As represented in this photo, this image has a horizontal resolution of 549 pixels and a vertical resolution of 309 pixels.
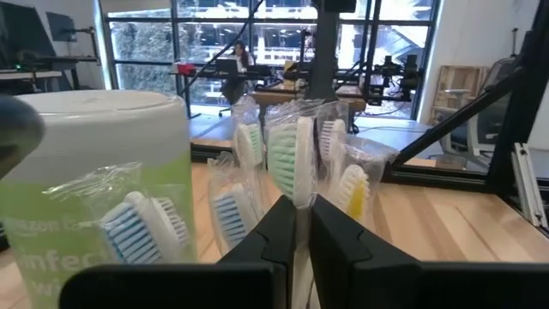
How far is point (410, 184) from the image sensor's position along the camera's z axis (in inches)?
22.43

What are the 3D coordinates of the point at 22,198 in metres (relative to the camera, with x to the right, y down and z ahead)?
(-0.117, 0.019, 0.127)

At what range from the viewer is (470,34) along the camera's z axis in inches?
139.34

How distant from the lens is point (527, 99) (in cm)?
47.4

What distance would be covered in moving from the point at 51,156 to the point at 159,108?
0.053 m

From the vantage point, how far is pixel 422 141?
538mm

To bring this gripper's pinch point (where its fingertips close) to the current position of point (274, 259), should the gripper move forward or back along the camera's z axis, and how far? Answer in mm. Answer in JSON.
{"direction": "back", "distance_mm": 51}

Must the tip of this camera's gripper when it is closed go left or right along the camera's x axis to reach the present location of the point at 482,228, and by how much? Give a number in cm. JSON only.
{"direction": "right", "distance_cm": 30.9}

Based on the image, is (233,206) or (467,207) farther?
(467,207)

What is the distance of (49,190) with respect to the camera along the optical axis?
0.126 metres

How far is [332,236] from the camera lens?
71 mm

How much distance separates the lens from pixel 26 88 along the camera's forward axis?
3063mm

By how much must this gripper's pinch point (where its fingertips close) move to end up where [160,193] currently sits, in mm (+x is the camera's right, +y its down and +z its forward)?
(-73, 1, 41)

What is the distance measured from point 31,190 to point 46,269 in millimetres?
44

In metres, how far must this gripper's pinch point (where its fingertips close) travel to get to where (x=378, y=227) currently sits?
0.356

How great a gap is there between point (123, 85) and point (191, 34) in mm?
1560

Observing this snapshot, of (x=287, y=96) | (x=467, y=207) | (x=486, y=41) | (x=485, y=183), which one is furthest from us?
(x=486, y=41)

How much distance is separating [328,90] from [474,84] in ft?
13.353

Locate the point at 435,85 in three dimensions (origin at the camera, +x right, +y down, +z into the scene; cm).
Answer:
(219.7, -99.1, 380.6)

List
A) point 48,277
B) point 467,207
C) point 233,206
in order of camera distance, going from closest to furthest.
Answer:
point 233,206 → point 48,277 → point 467,207

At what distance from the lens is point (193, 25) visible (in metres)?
4.192

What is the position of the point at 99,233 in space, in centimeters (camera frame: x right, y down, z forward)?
(-8.8, 3.8, 13.8)

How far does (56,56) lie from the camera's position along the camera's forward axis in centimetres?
338.9

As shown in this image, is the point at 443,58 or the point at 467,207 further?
the point at 443,58

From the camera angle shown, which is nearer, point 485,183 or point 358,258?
point 358,258

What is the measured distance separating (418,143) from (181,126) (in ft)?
1.658

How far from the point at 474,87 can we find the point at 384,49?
1.283m
